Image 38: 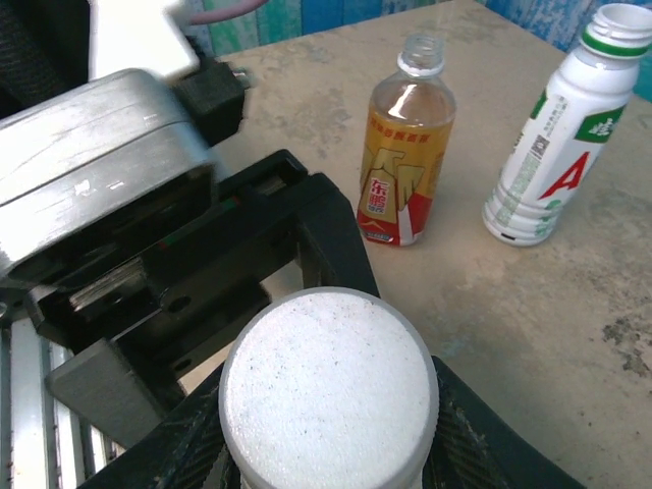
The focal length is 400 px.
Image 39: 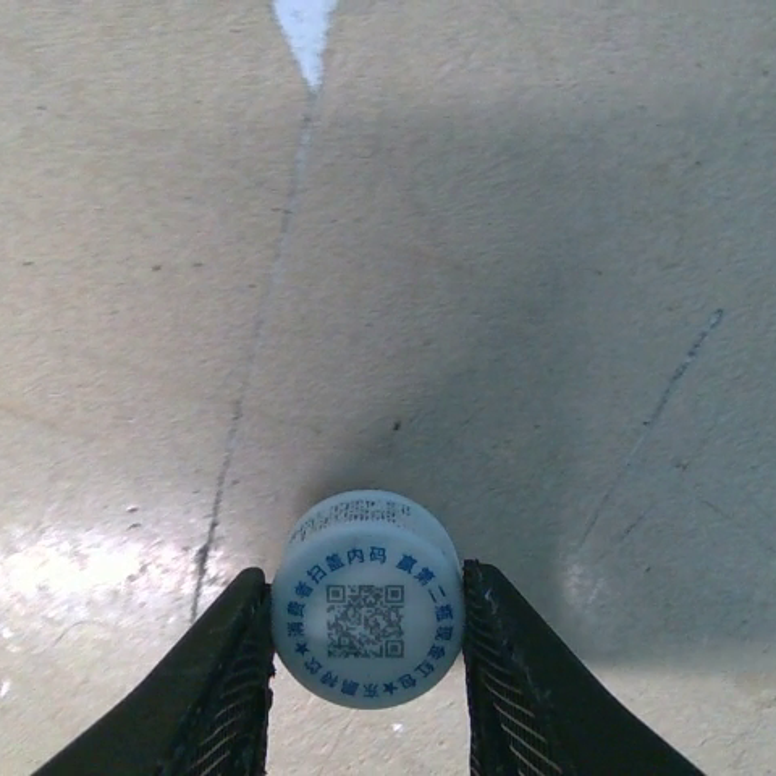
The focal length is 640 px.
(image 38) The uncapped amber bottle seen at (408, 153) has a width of 6.1 cm.
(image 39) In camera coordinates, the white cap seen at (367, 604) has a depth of 8.9 cm.
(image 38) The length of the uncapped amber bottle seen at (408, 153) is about 17.9 cm.
